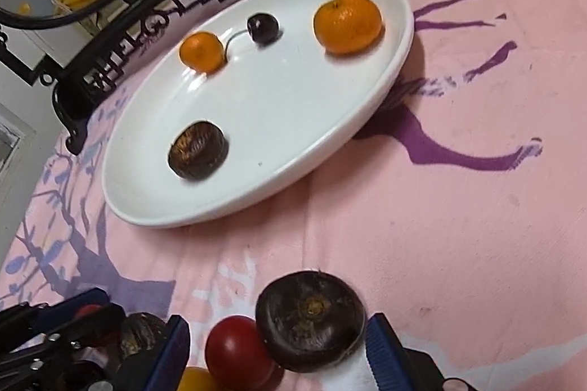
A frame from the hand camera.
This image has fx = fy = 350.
**What's the dark fruit's width?**
4.0 centimeters.

**Which is nearer to us in this shot, the red tomato or the plate?**
The red tomato.

**How far into the scene is the dark fruit, counting from the camera?**
12.0 centimeters.

